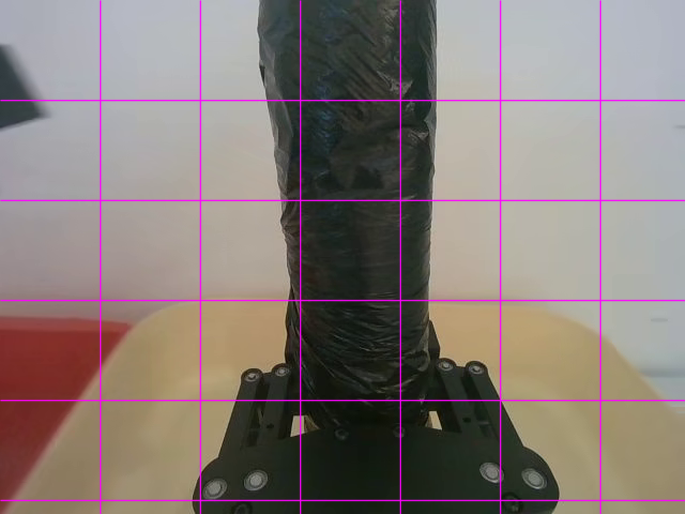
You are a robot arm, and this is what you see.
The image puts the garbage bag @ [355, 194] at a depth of 9.9 centimeters.
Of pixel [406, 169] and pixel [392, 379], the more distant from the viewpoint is pixel [392, 379].
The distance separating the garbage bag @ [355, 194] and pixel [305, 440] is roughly 6.7 centimeters.
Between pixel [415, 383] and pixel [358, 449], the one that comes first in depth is pixel [358, 449].
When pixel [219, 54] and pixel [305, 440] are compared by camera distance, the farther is pixel [219, 54].
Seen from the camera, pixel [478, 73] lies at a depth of 25.1 centimeters.
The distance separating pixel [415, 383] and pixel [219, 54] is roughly 22.7 centimeters.
